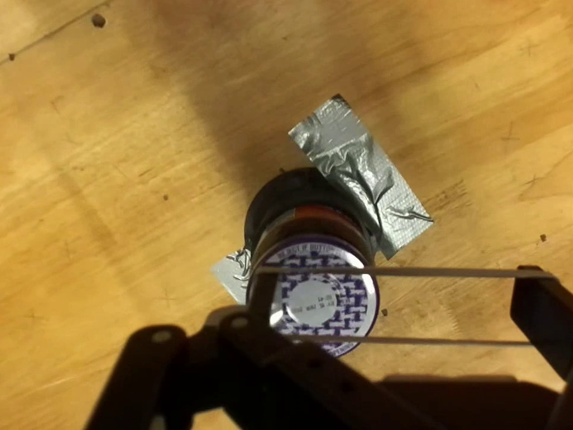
Need depth of the point at (251, 307) from the camera. 4.9 inches.
Please tell me the depth of the point at (5, 350) as seen from the camera. Around 15.1 inches.
Is the point at (308, 260) less than 10 inches away from where the picture was taken? Return a boolean. True
how far is the point at (251, 307) from the point at (165, 228) in real life It comes to 9.6 inches.
